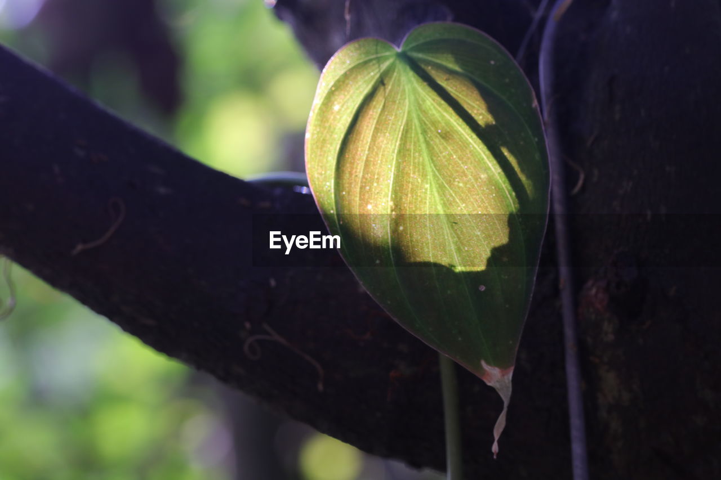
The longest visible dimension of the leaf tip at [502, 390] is 2 centimetres.
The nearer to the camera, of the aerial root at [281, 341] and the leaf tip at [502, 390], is the leaf tip.
